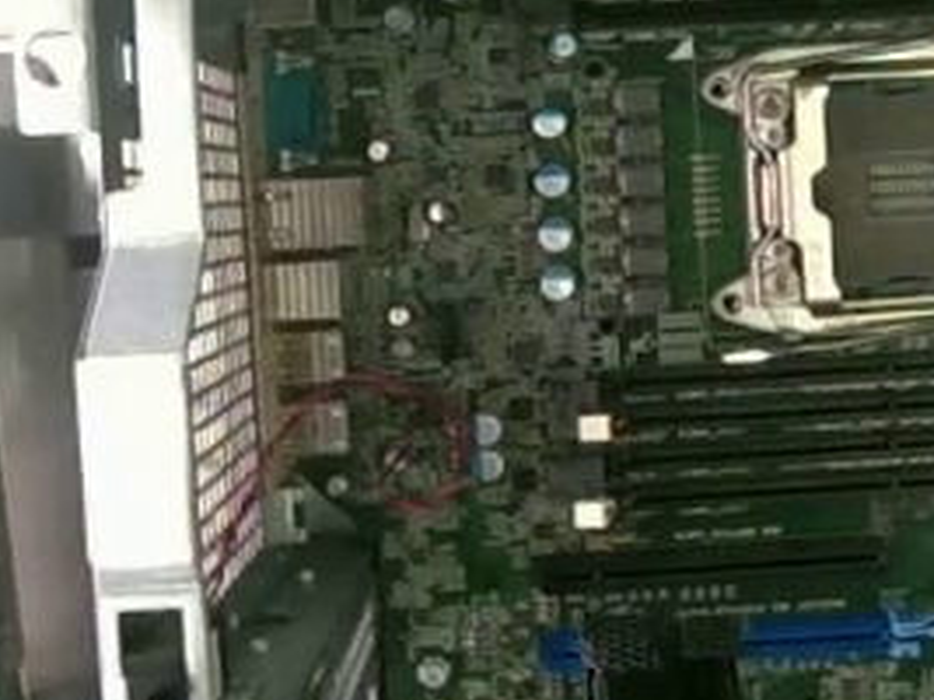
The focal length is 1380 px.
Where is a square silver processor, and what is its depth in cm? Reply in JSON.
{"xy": [907, 169], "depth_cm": 35.9}
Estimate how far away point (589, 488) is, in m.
0.350
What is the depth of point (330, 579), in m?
0.333
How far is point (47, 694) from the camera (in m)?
0.364
